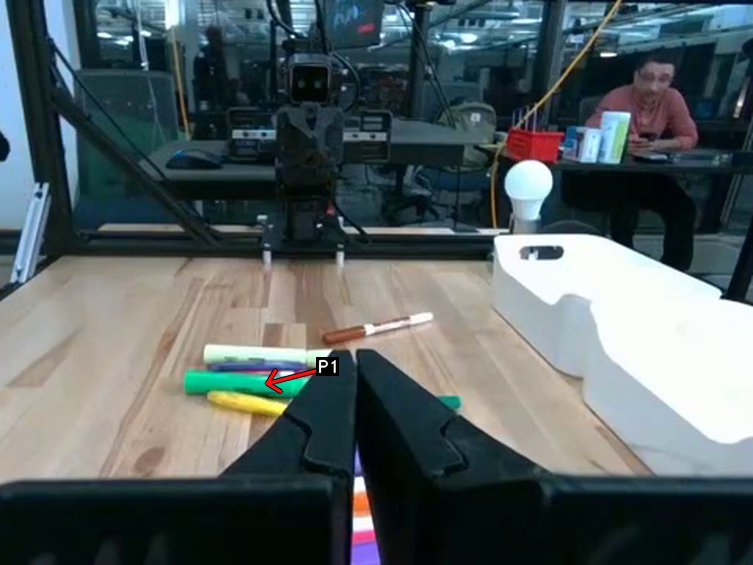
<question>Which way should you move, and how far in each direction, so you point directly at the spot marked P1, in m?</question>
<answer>0.044 to the left; 0.166 down</answer>
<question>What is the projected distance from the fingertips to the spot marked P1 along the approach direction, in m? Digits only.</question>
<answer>0.263</answer>
